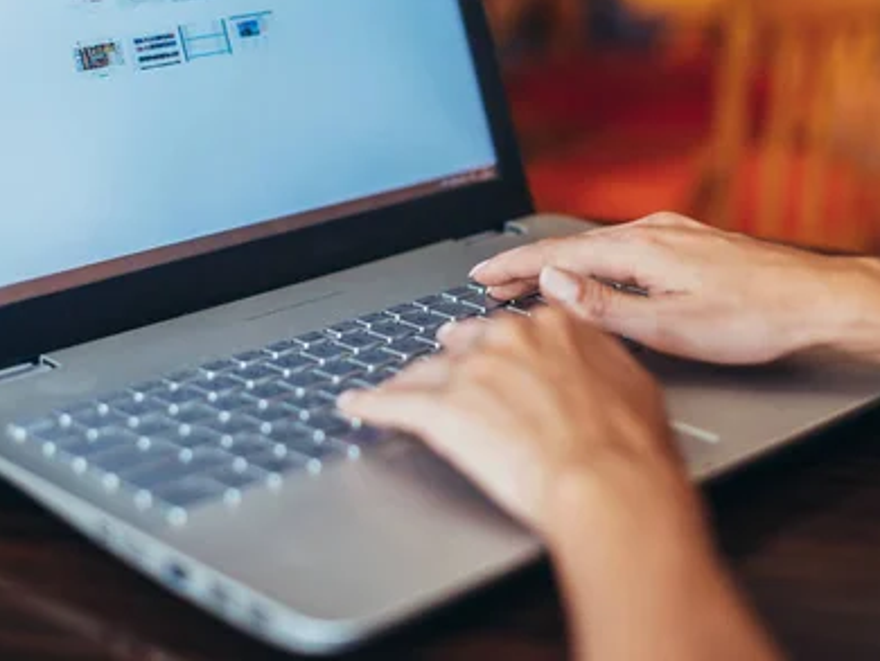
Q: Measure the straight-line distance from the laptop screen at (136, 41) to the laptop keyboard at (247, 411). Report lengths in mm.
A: 224 millimetres
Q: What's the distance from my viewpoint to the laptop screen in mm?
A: 1172 millimetres
